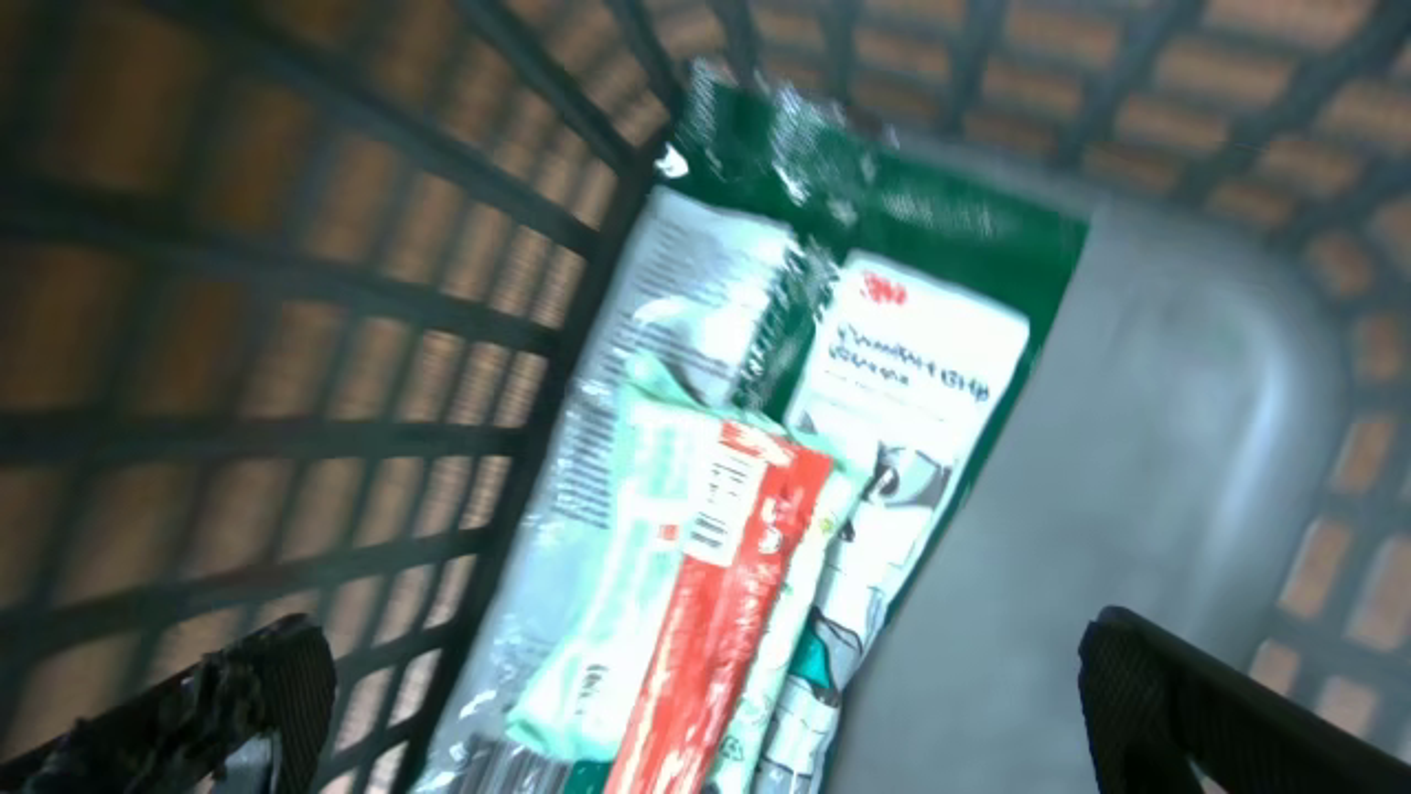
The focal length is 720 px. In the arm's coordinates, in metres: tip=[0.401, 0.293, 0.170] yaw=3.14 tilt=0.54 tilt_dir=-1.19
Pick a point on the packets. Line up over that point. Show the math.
Packets: at (750, 554)
Going straight down, the gripper lands at: (788, 534)
Error right in the picture ≈ -0.011 m
Error up in the picture ≈ -0.006 m
Picture right, in the arm's axes = (cos(yaw), sin(yaw)) = (cos(3.14), sin(3.14)) = (-1.000, 0.002)
Picture up, in the arm's axes = (-sin(yaw), cos(yaw)) = (-0.002, -1.000)
Move = error right * picture right + error up * picture up = -0.011 * (-1.000, 0.002) + (-0.006) * (-0.002, -1.000) = (0.011, 0.006) m
Goal = tip + move = (0.401, 0.293) + (0.011, 0.006) = (0.412, 0.299) m
Length of the move = sqrt(0.011^2 + 0.006^2) = 0.013 m
Lined up before the move (within 0.02 m)? 0.013 < 0.02, so yes
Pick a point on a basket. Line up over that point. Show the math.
Basket: at (334, 290)
Going straight down, the gripper lands at: (788, 534)
Error right in the picture ≈ -0.090 m
Error up in the picture ≈ 0.059 m
Picture right, in the arm's axes = (cos(yaw), sin(yaw)) = (cos(3.14), sin(3.14)) = (-1.000, 0.002)
Picture up, in the arm's axes = (-sin(yaw), cos(yaw)) = (-0.002, -1.000)
Move = error right * picture right + error up * picture up = -0.090 * (-1.000, 0.002) + 0.059 * (-0.002, -1.000) = (0.090, -0.059) m
Goal = tip + move = (0.401, 0.293) + (0.090, -0.059) = (0.491, 0.234) m
Length of the move = sqrt(0.090^2 + (-0.059)^2) = 0.108 m
Lined up before the move (within 0.02 m)? 0.108 >= 0.02, so no
